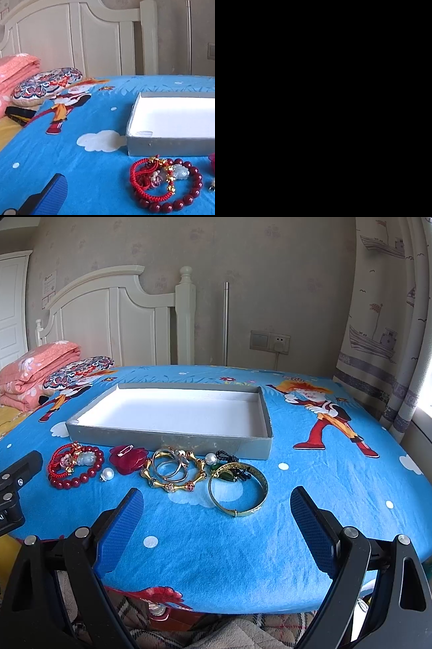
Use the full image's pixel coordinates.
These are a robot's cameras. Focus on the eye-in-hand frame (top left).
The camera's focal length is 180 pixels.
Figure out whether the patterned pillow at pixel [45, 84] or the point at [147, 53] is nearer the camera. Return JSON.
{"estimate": "patterned pillow at pixel [45, 84]"}
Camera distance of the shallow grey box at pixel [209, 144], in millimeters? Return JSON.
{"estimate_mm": 203}
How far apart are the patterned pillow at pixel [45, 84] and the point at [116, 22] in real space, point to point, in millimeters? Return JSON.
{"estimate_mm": 489}
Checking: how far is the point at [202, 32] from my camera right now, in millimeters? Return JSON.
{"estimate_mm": 772}
